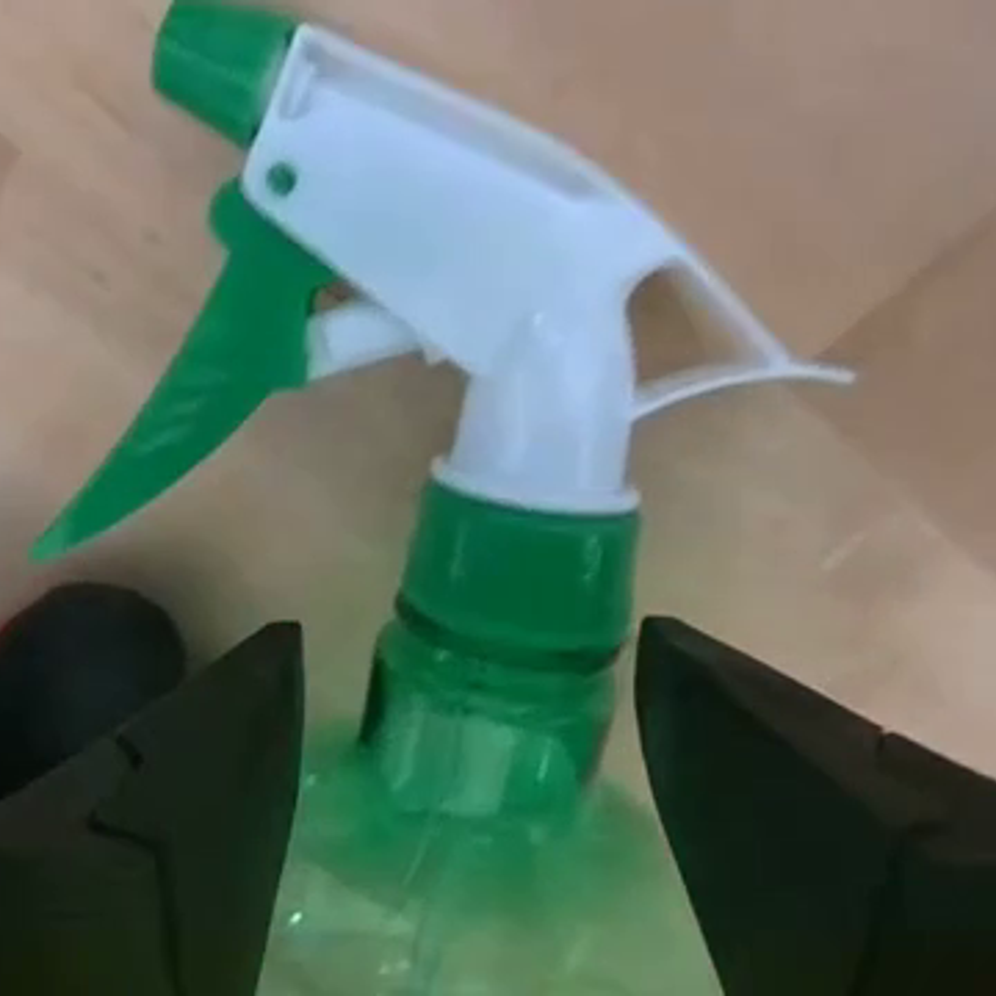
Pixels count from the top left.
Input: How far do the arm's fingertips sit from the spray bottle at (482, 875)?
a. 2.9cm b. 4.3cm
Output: a
